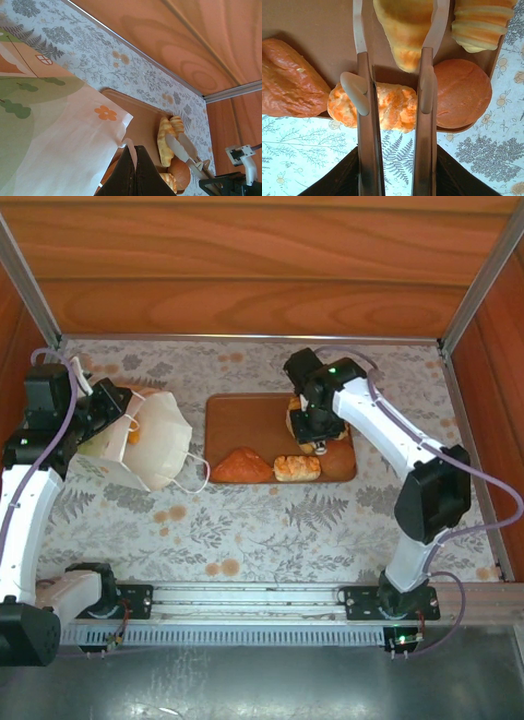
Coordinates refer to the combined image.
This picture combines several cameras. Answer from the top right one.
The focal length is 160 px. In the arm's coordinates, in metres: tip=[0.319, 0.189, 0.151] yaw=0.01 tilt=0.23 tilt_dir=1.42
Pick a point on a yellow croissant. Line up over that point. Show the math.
Yellow croissant: pixel (403, 28)
Going straight down, the gripper lands at: (393, 108)
Error right in the image ~ 0.011 m
Error up in the image ~ 0.083 m
Image right, in the arm's axes = (cos(yaw), sin(yaw)) = (cos(0.01), sin(0.01)) = (1.000, 0.010)
Image up, in the arm's axes = (-sin(yaw), cos(yaw)) = (-0.010, 1.000)
Move = error right * image right + error up * image up = 0.011 * (1.000, 0.010) + 0.083 * (-0.010, 1.000) = (0.010, 0.083) m
New position = tip + move = (0.319, 0.189) + (0.010, 0.083) = (0.329, 0.272) m
Length of the move = sqrt(0.010**2 + 0.083**2) = 0.084 m
Lined up already (within 0.02 m)? 0.084 >= 0.02, so no
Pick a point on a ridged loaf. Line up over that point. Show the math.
Ridged loaf: pixel (482, 23)
Going straight down, the gripper lands at: (393, 108)
Error right in the image ~ 0.098 m
Error up in the image ~ 0.090 m
Image right, in the arm's axes = (cos(yaw), sin(yaw)) = (cos(0.01), sin(0.01)) = (1.000, 0.010)
Image up, in the arm's axes = (-sin(yaw), cos(yaw)) = (-0.010, 1.000)
Move = error right * image right + error up * image up = 0.098 * (1.000, 0.010) + 0.090 * (-0.010, 1.000) = (0.097, 0.091) m
New position = tip + move = (0.319, 0.189) + (0.097, 0.091) = (0.416, 0.280) m
Length of the move = sqrt(0.097**2 + 0.091**2) = 0.133 m
Lined up already (within 0.02 m)? 0.133 >= 0.02, so no
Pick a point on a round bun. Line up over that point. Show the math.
Round bun: pixel (462, 92)
Going straight down, the gripper lands at: (393, 108)
Error right in the image ~ 0.080 m
Error up in the image ~ 0.016 m
Image right, in the arm's axes = (cos(yaw), sin(yaw)) = (cos(0.01), sin(0.01)) = (1.000, 0.010)
Image up, in the arm's axes = (-sin(yaw), cos(yaw)) = (-0.010, 1.000)
Move = error right * image right + error up * image up = 0.080 * (1.000, 0.010) + 0.016 * (-0.010, 1.000) = (0.080, 0.017) m
New position = tip + move = (0.319, 0.189) + (0.080, 0.017) = (0.399, 0.206) m
Length of the move = sqrt(0.080**2 + 0.017**2) = 0.082 m
Lined up already (within 0.02 m)? 0.082 >= 0.02, so no
